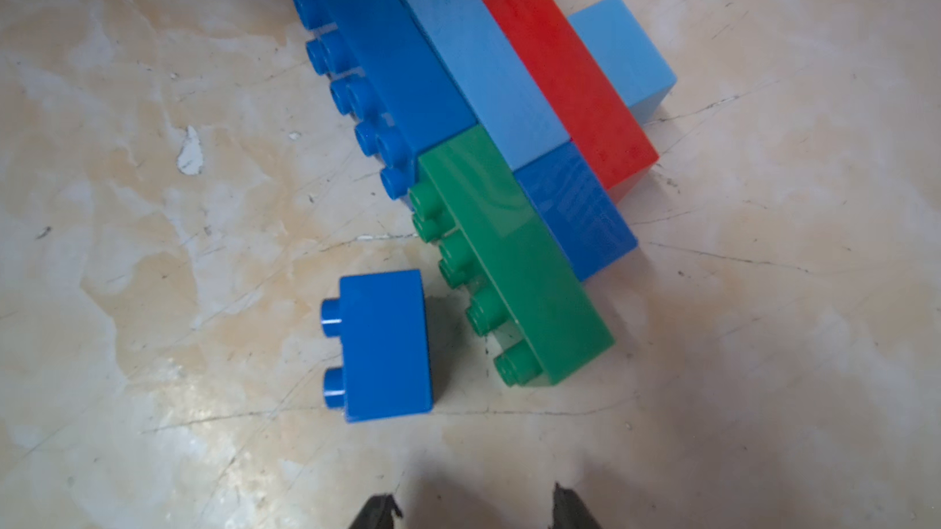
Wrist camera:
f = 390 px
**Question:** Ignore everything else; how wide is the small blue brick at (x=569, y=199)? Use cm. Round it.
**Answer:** Close to 2 cm.

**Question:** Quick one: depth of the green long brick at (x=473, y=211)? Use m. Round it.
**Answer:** Its depth is about 0.10 m.

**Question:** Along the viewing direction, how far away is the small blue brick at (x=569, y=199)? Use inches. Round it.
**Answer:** 4 in or so.

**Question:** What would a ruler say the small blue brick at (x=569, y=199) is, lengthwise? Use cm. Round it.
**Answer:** Around 3 cm long.

